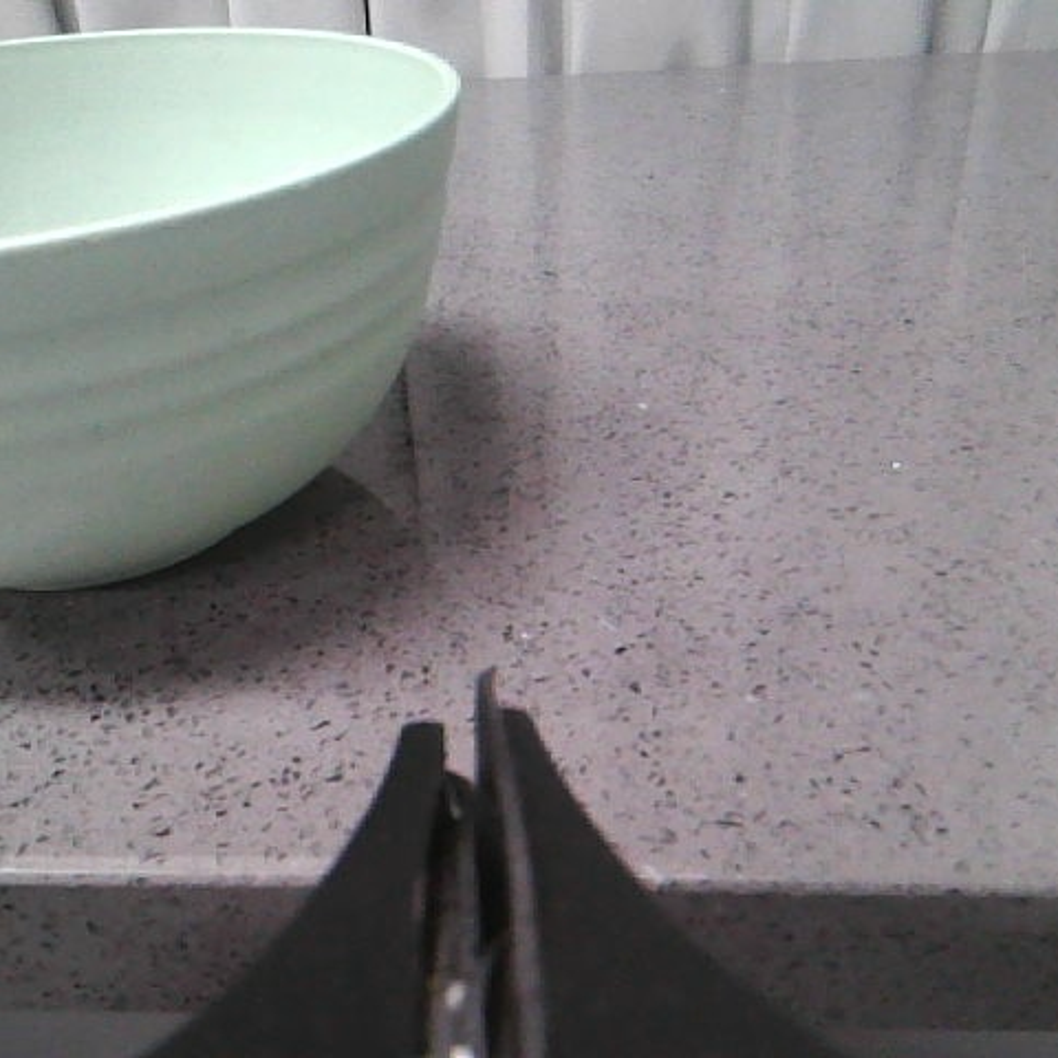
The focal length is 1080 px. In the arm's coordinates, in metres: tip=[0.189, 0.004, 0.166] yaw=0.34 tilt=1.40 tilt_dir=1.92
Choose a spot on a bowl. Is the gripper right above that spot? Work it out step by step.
Bowl: at (91, 287)
Going straight down, the gripper lands: below the image
Error right in the image ≈ -0.054 m
Error up in the image ≈ 0.075 m
Image right, in the arm's axes = (cos(yaw), sin(yaw)) = (cos(0.34), sin(0.34)) = (0.943, 0.333)
Image up, in the arm's axes = (-sin(yaw), cos(yaw)) = (-0.333, 0.943)
Move = error right × image right + error up × image up = -0.054 × (0.943, 0.333) + 0.075 × (-0.333, 0.943) = (-0.076, 0.053) m
Target = tip + move = (0.189, 0.004) + (-0.076, 0.053) = (0.113, 0.057) m
Distance to move = √((-0.076)² + 0.053²) = 0.093 m
Lined up (within 0.02 m)? 0.093 ≥ 0.02, so no
